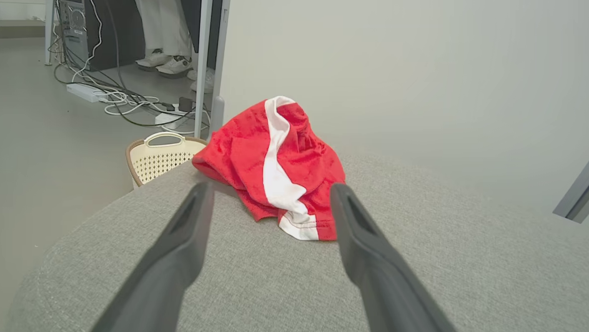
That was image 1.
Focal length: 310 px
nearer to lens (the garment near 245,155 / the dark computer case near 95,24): the garment
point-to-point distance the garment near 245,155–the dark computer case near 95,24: 184.4 centimeters
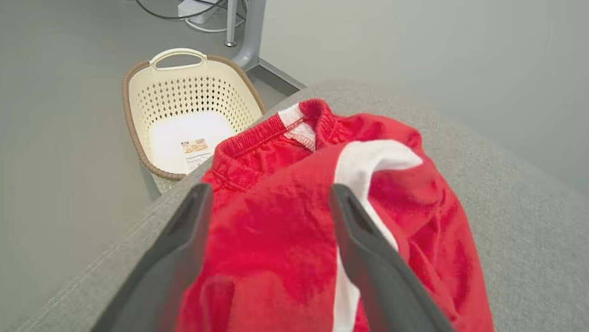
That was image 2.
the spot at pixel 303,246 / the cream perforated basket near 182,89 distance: 64.3 centimeters
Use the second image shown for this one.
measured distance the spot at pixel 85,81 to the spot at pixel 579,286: 102.0 centimeters
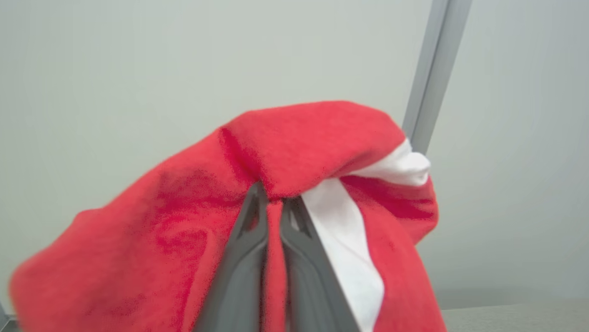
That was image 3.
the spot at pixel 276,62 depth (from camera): 56.1 centimeters
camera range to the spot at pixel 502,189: 73.0 centimeters
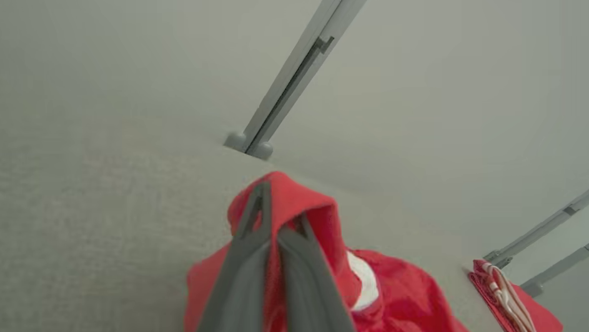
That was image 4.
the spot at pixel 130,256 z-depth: 18.8 centimeters
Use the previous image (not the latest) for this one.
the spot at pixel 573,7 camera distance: 57.7 centimeters
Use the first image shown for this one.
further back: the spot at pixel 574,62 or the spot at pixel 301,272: the spot at pixel 574,62
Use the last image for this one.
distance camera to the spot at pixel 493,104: 73.5 centimeters
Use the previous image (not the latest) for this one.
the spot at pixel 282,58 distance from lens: 56.0 centimeters
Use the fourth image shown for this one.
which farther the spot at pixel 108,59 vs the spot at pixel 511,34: the spot at pixel 511,34
